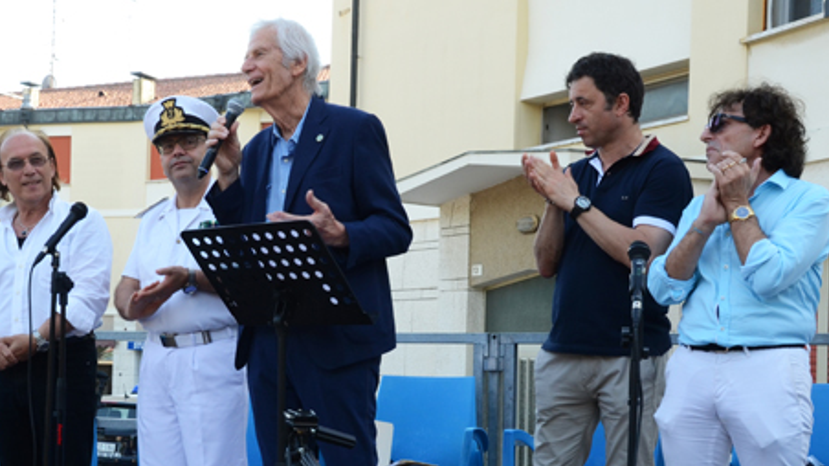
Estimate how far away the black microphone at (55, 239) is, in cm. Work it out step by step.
Edge pixels: (85, 203), (32, 264)
Actual size parallel to the image plane ≈ 25.5 cm
Size in the image = √((85 − 32)² + (264 − 203)²) = 81 px
Focal length ≈ 1120 px
Depth = focal length × actual size ÷ size in the image = 1120 × 25.5 ÷ 81 = 352.6 cm
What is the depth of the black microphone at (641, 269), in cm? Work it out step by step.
Edge pixels: (636, 240), (634, 293)
Actual size parallel to the image plane ≈ 13.7 cm
Size in the image = √((636 − 634)² + (293 − 240)²) = 53 px
Depth = focal length × actual size ÷ size in the image = 1120 × 13.7 ÷ 53 = 289.5 cm
